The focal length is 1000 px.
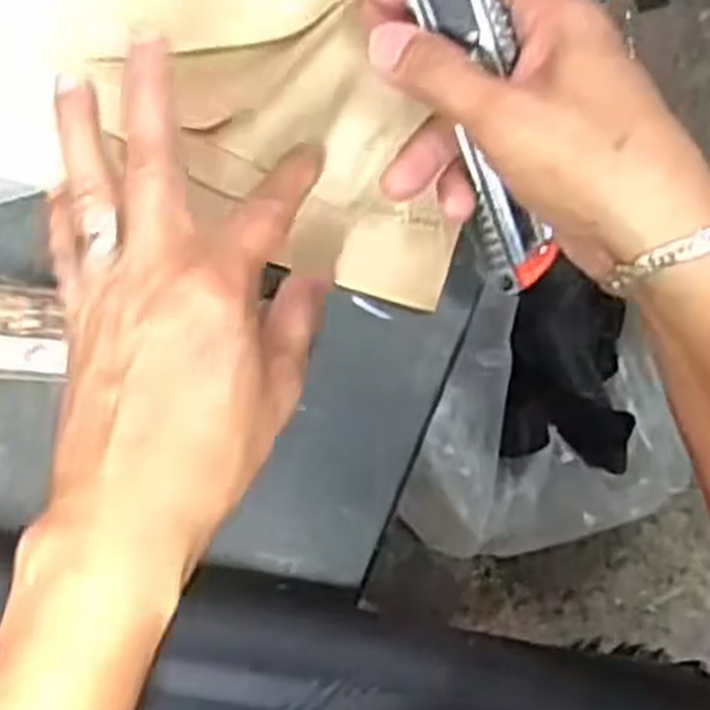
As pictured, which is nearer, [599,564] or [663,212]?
[663,212]

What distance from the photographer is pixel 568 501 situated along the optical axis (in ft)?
3.798

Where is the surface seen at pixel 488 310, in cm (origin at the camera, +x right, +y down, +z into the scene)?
(13.9, -4.7, 103.7)

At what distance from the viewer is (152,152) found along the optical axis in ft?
1.166

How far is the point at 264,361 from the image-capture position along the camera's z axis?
13.79 inches

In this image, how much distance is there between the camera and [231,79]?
440 mm

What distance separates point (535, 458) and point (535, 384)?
3.41 inches

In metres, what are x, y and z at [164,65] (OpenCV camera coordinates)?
(-0.069, -0.105, 0.361)

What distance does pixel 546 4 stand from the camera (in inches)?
13.25

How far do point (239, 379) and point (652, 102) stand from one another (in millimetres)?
164

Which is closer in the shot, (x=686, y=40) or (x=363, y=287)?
(x=363, y=287)

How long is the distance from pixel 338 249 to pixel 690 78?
1246 mm

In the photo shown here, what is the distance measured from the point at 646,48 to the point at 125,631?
1.448m

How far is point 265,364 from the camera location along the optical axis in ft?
1.151

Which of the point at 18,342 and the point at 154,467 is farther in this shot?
the point at 18,342

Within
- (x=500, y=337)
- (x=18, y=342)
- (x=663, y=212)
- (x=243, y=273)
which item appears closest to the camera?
(x=663, y=212)

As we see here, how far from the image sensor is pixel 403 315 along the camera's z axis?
18.41 inches

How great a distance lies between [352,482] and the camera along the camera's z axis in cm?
47.0

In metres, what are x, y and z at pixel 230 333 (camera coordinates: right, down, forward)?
(-0.042, -0.007, 0.337)

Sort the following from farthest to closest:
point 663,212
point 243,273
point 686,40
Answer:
point 686,40 > point 243,273 > point 663,212

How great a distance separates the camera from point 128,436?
32.6 cm

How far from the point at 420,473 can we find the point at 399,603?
0.299 m

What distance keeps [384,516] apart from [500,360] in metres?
0.596
